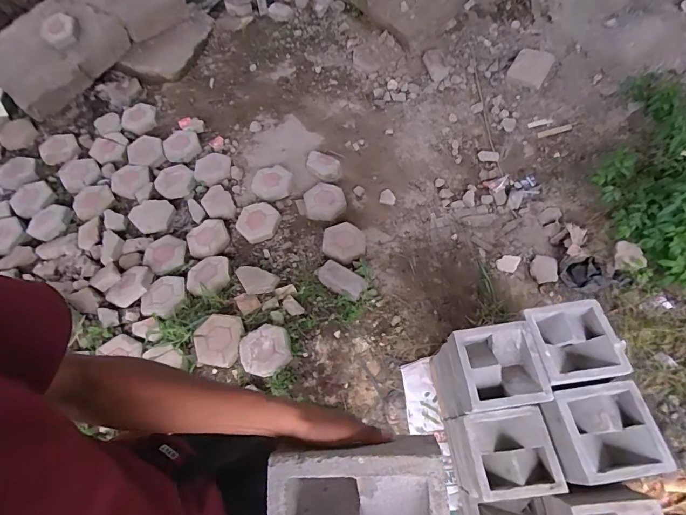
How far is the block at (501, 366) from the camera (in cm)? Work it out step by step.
Edge pixels: (453, 373), (541, 360)
Physical span ≈ 23.5 cm
Apparent span = sqrt((541 - 453)^2 + (373 - 360)^2) = 89 px
Focal length ≈ 360 px
Distance = focal length * physical span / apparent span = 360 * 23.5 / 89 = 95.1 cm
